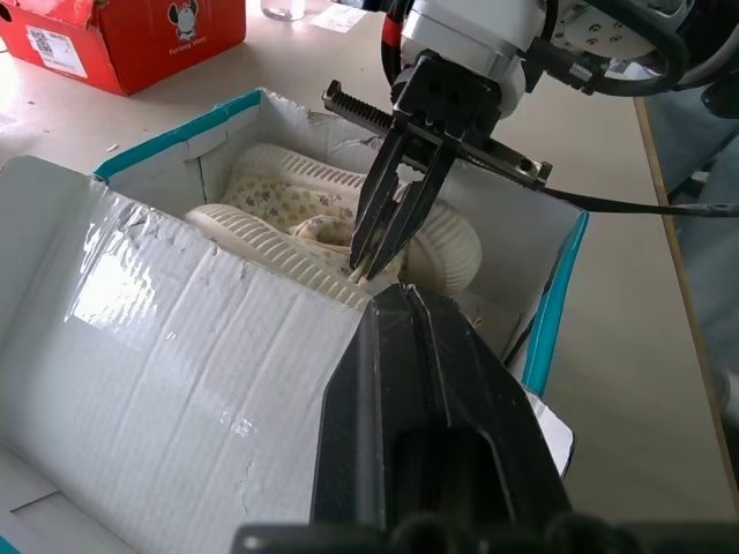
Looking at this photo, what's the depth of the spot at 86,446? 19.3cm
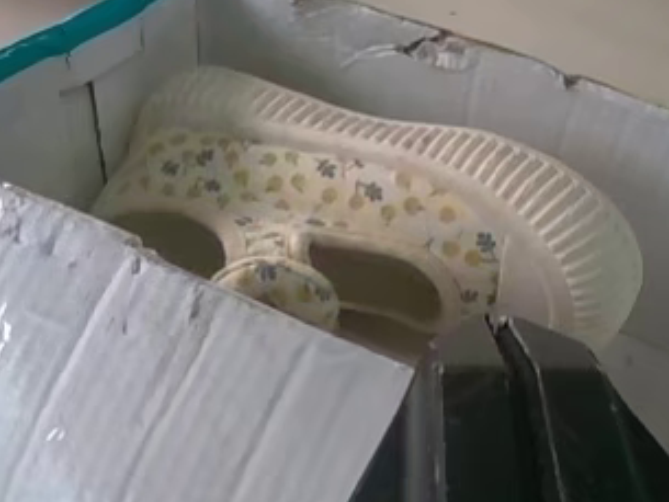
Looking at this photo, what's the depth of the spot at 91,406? 18.1cm
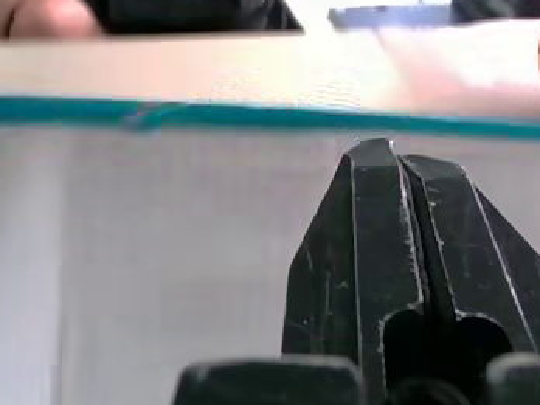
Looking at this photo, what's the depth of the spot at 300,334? 6.5cm
